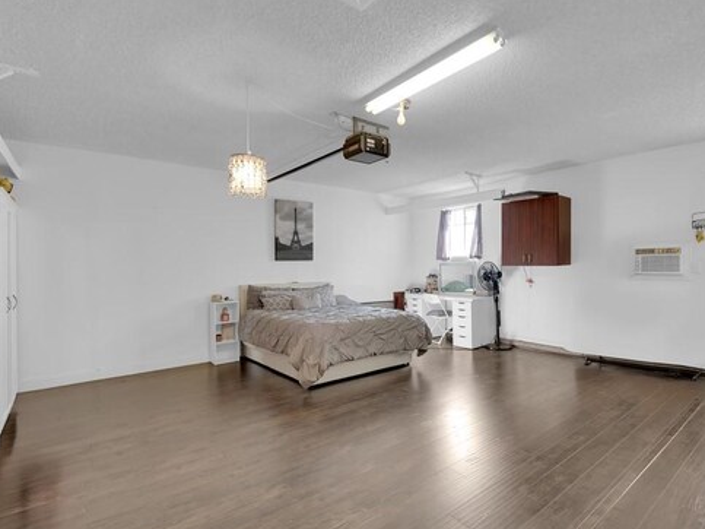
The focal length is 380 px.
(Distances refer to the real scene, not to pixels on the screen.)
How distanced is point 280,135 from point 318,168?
1360mm

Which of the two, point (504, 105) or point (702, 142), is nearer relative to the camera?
point (504, 105)

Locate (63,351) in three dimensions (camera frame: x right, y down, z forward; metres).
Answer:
(-3.15, 0.97, 4.64)

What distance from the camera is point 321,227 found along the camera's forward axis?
6.56 meters

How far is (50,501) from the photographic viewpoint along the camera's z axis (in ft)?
7.64

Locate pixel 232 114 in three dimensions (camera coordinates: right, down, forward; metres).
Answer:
(-1.04, -1.34, 3.59)

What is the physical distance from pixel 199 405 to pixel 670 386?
15.6 feet

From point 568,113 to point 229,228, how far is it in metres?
4.51

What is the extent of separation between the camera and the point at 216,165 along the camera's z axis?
5.38 metres

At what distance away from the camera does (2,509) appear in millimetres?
2291

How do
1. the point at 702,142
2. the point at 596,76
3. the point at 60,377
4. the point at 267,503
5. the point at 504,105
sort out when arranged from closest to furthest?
the point at 267,503 → the point at 596,76 → the point at 504,105 → the point at 702,142 → the point at 60,377

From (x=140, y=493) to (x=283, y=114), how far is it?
2.96 m

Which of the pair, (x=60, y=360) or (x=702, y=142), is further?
(x=60, y=360)

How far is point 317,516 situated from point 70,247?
430 centimetres

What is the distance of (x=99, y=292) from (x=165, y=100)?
267 cm

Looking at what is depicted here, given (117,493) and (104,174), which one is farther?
(104,174)

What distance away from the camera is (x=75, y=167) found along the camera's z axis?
4.76 meters

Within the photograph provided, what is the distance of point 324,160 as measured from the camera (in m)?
4.86

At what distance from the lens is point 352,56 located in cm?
248

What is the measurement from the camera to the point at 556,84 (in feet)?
8.91

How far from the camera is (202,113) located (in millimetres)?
3589

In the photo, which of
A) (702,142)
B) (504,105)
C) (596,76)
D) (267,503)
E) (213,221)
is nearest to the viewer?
(267,503)

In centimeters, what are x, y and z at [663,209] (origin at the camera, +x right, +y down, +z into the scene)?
(376, -66, 419)
